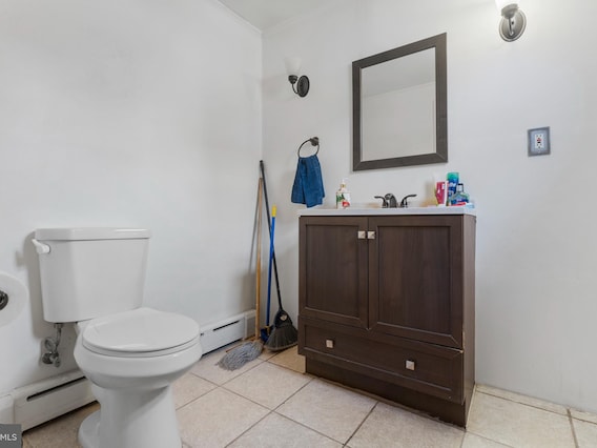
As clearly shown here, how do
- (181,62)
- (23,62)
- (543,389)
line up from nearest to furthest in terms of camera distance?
1. (23,62)
2. (543,389)
3. (181,62)

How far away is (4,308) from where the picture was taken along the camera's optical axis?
116 cm

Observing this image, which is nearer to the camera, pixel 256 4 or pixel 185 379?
pixel 185 379

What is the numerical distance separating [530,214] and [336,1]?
1699 millimetres

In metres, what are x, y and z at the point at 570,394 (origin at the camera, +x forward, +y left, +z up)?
(1.48, -1.21, -0.76)

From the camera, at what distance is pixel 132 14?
1.64 meters

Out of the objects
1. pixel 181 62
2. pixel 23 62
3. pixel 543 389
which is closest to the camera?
pixel 23 62

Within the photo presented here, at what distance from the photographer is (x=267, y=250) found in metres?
2.39

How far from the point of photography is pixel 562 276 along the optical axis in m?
1.50

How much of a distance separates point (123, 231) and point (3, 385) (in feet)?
2.42

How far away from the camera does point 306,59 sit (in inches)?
87.6

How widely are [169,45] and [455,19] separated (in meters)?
1.56

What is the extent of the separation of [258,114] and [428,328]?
1.85 metres

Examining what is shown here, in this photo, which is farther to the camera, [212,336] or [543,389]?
[212,336]

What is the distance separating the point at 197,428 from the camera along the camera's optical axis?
1.30m

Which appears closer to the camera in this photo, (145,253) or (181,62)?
(145,253)

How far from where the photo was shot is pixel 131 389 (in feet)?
3.29

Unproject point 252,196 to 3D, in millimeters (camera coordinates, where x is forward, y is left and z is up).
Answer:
(2386, 345, 208)

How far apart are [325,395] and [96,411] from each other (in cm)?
103

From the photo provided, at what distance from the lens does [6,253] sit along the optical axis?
1231 mm

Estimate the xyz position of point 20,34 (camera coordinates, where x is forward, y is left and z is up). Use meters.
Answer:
(1.26, 1.13, 0.77)

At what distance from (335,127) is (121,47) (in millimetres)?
1279

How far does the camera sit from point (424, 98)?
5.93ft
